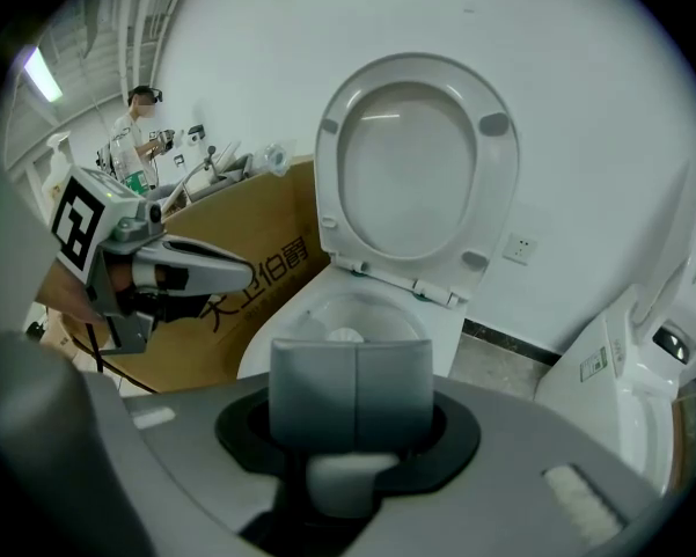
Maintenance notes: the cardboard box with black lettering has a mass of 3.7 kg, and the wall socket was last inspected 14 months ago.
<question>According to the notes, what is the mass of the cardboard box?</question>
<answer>The cardboard box has a mass of 3.7 kg.</answer>
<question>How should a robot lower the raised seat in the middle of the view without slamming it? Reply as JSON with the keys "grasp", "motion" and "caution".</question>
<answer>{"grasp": "hold the free edge farthest from the hinges", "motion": "swing it slowly down about the hinges", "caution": "keep hold until it rests on the rim so it does not drop"}</answer>
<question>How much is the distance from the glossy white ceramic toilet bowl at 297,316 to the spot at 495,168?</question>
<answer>45.2 centimetres.</answer>
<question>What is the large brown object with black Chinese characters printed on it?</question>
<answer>It is a cardboard box.</answer>
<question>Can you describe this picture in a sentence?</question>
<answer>A gripper camera looks at a white toilet with its seat raised against a white wall, with a printed cardboard box and another gripper device to the left and a person in the background.</answer>
